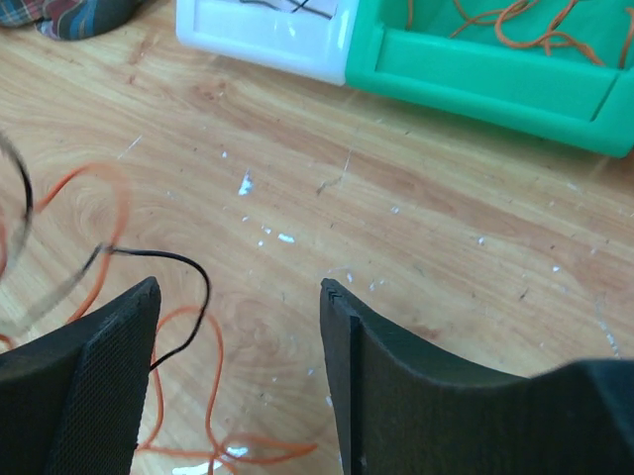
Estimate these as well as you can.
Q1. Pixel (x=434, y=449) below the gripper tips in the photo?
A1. Yes.

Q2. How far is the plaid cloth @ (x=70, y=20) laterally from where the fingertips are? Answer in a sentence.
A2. The horizontal offset in the image from the tool tip to the plaid cloth @ (x=70, y=20) is 151 millimetres left.

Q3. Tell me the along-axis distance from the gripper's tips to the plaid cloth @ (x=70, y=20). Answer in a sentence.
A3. The fingertips would come level with the plaid cloth @ (x=70, y=20) after a forward move of 283 millimetres.

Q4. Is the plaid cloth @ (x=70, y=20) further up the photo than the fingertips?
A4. Yes.

